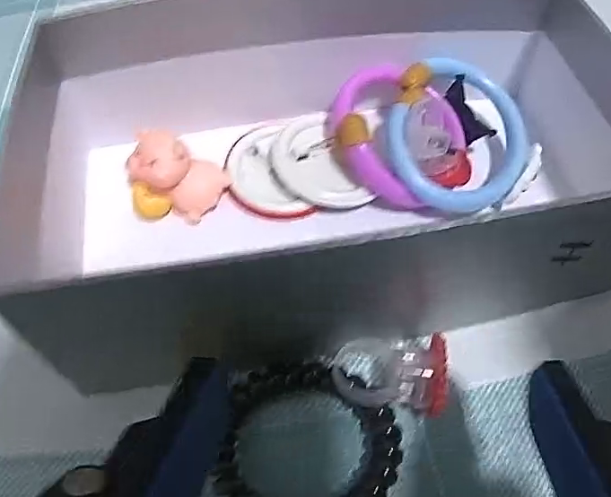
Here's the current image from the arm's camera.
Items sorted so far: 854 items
Input: Based on this photo, what's the distance between the pink pig toy seen at 170,180 and the grey open box seen at 377,273? In cm, please. Use a full sentence.
Output: distance from the pink pig toy seen at 170,180 to the grey open box seen at 377,273 is roughly 8.3 cm
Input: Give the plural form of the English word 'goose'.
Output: geese
Input: Find out if the spot at pixel 118,8 is farther than 9 cm from the camera
Output: yes
Input: Determine whether the spot at pixel 545,82 or the spot at pixel 387,431 is closer to the camera. Use a full sentence.
Output: Of the spot at pixel 545,82 and the spot at pixel 387,431, the camera is closer to the spot at pixel 387,431.
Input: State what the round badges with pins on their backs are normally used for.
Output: fastening onto clothes or bags
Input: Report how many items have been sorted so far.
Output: 854 items
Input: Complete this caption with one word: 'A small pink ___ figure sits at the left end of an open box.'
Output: pig
Input: Which of the grey open box seen at 377,273 and the pink pig toy seen at 170,180 is the camera farther from? Use a full sentence.
Output: Comparing the pink pig toy seen at 170,180 and the grey open box seen at 377,273, the more distant object is the pink pig toy.
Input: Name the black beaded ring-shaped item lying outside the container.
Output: a beaded bracelet
